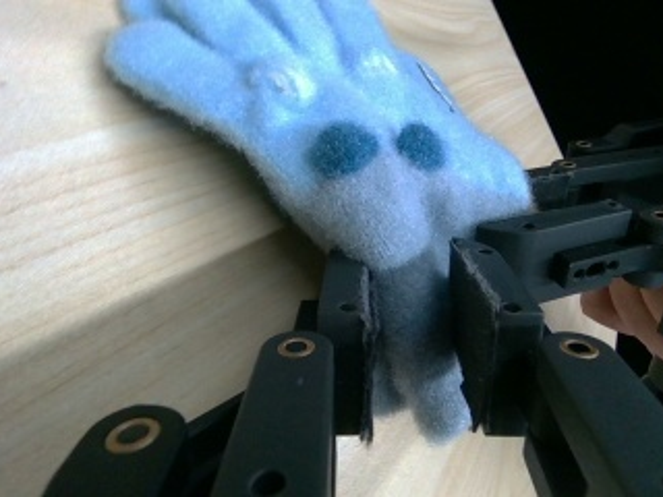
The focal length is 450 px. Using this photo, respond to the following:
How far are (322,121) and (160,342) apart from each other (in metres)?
0.053

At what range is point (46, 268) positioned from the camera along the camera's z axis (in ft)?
0.265

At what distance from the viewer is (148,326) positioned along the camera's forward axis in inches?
3.52

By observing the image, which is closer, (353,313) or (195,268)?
(353,313)

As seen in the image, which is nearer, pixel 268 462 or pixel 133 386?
pixel 268 462

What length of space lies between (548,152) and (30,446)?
369 mm

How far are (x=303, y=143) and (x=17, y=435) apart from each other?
65 mm

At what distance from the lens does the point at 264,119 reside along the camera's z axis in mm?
86

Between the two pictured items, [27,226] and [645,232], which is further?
[645,232]

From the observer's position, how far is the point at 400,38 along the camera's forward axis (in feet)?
0.695

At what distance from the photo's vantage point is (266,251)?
11.5cm

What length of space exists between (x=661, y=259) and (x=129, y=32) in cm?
13.1

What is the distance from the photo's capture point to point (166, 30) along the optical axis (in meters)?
0.090

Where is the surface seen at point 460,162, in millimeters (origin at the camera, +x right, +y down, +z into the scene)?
(30, -20, 102)

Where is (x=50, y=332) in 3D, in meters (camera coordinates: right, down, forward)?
(-0.046, 0.014, 0.078)

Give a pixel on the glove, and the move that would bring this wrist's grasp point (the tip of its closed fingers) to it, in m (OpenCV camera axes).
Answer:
[347,156], offset (-0.017, -0.025, -0.026)

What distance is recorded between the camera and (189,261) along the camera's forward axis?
0.100m

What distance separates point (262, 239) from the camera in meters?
0.115
